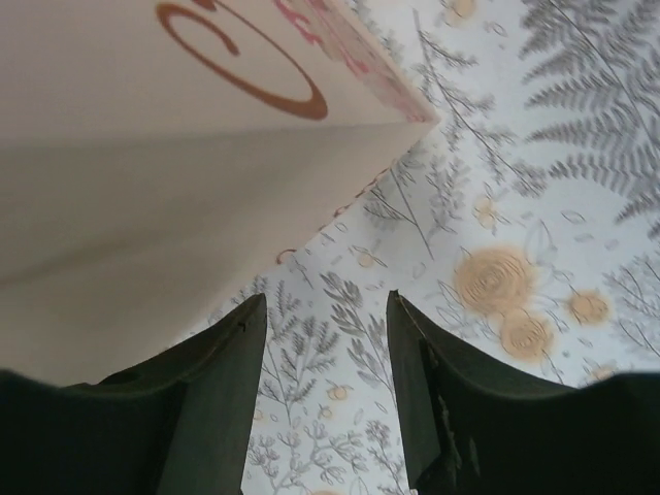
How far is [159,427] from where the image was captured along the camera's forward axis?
0.193 ft

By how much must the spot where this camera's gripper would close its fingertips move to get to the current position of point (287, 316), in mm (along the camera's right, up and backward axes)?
(-28, -25, -129)

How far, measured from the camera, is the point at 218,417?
0.291 feet

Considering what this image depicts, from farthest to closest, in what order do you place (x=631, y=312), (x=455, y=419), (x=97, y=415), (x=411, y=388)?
(x=631, y=312), (x=411, y=388), (x=455, y=419), (x=97, y=415)

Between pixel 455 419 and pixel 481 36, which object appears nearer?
pixel 455 419

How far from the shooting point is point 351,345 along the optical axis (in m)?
0.274

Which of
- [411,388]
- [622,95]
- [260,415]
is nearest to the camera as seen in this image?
[411,388]

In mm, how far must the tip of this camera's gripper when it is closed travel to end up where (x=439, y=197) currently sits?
122

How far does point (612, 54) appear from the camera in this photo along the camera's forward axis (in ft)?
0.666

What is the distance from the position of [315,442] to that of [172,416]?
0.263m

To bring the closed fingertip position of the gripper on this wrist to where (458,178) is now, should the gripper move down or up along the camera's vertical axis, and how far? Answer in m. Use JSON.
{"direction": "up", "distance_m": 0.061}

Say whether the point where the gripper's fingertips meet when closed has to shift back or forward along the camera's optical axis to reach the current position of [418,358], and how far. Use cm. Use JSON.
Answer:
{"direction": "back", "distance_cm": 5.2}

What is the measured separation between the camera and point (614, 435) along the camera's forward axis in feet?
0.118

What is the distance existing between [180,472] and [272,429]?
25.5cm

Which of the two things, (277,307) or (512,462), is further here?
(277,307)

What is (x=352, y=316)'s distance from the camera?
0.268m

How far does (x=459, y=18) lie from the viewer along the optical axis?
213 mm

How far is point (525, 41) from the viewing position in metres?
0.209

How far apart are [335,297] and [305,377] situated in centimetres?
6.6

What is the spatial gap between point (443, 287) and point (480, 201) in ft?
0.184

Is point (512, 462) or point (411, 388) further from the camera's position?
point (411, 388)

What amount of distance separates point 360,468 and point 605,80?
289mm

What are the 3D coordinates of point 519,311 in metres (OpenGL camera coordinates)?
(0.114, -0.036, -0.244)

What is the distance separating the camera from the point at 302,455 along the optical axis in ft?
1.000

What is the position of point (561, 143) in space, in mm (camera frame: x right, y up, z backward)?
(125, 59, -217)

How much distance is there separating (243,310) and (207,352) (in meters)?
0.034

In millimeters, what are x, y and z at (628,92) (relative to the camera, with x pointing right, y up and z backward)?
(153, 82, -205)
